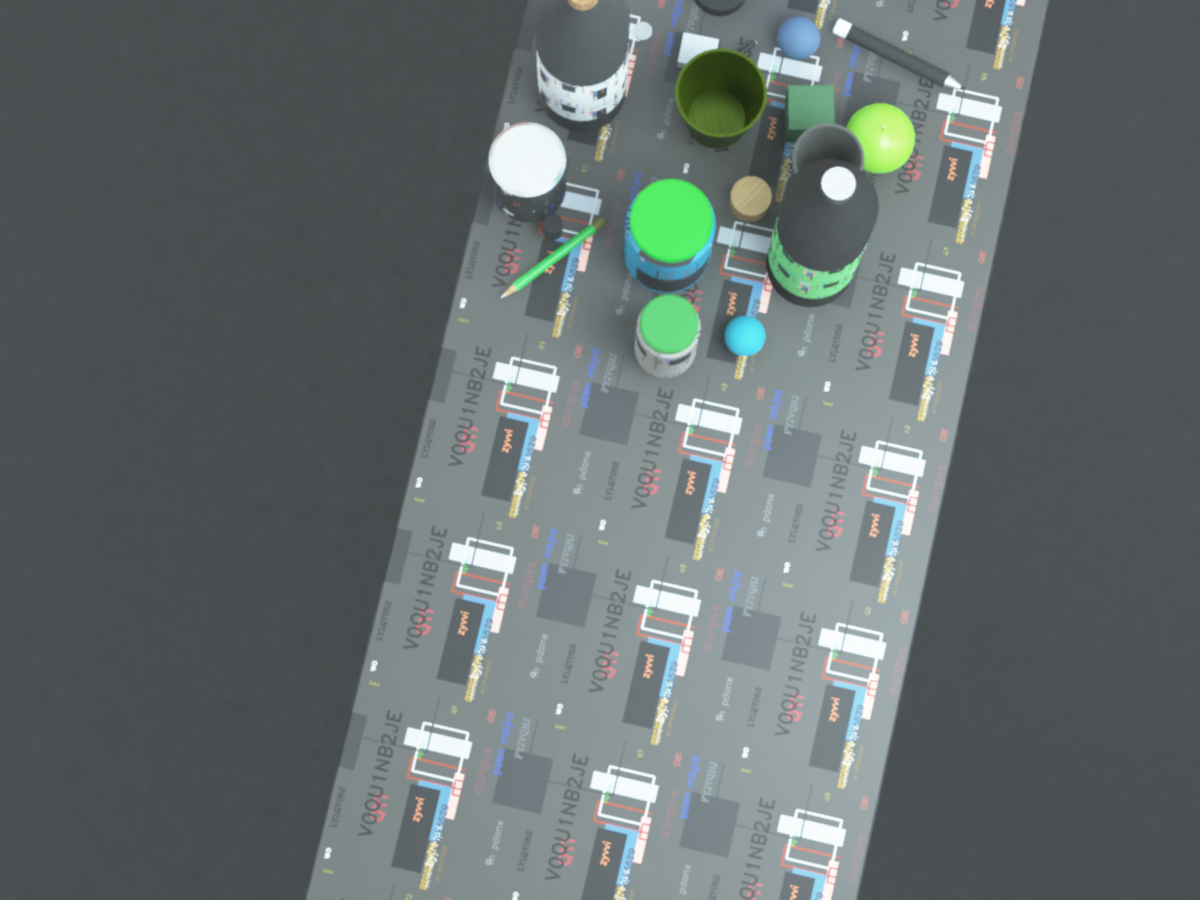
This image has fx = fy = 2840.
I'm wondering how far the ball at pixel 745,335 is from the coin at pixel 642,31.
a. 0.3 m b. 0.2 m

a. 0.3 m

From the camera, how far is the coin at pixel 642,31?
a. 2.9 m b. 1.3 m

a. 2.9 m

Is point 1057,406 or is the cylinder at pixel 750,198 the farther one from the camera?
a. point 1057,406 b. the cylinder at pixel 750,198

a. point 1057,406

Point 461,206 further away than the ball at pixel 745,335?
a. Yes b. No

a. Yes

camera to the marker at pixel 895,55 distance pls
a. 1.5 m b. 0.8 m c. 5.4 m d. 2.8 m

d. 2.8 m

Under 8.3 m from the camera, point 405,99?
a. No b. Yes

b. Yes

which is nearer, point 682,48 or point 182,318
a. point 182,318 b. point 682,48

b. point 682,48

